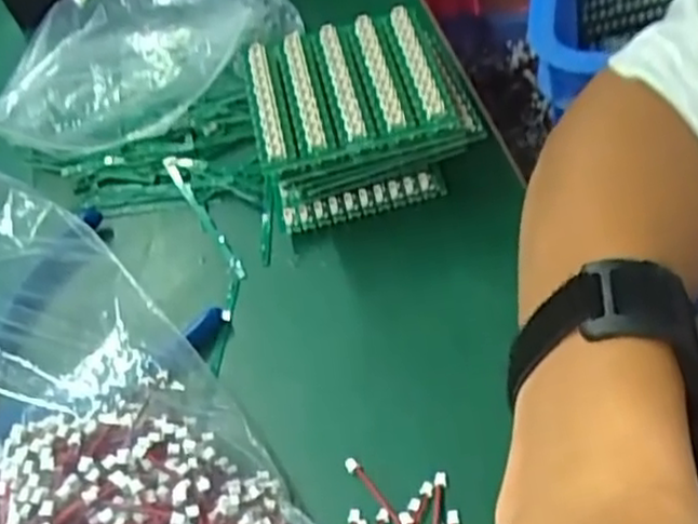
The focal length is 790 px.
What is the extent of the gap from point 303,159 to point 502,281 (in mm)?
108

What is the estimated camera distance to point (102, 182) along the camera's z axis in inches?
17.37

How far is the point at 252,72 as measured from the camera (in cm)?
37.8

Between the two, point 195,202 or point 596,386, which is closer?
point 596,386

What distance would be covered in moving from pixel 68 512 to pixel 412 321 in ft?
0.543

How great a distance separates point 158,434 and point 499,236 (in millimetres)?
178

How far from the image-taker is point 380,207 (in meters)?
0.386

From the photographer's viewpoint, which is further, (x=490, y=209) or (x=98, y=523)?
(x=490, y=209)

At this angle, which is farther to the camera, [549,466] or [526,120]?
[526,120]

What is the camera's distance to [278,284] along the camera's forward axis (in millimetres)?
386

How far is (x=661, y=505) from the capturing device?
0.615ft

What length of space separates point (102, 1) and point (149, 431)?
0.845 ft

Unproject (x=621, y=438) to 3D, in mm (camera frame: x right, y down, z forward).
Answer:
(70, 45, 202)

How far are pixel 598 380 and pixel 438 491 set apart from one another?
0.366ft

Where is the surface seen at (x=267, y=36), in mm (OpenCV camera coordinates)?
(-51, -141, 492)

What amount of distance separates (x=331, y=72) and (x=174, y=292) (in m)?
0.130

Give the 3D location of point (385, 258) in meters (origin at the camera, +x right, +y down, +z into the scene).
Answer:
(0.018, -0.002, 0.383)

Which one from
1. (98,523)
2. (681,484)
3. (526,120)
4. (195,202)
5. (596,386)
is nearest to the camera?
(681,484)

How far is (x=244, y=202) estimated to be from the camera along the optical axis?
41.2cm

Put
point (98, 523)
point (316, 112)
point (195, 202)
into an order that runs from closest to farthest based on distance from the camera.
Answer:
point (98, 523), point (316, 112), point (195, 202)

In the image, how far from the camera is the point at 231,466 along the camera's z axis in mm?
316

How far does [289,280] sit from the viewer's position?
386mm

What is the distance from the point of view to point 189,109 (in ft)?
1.460
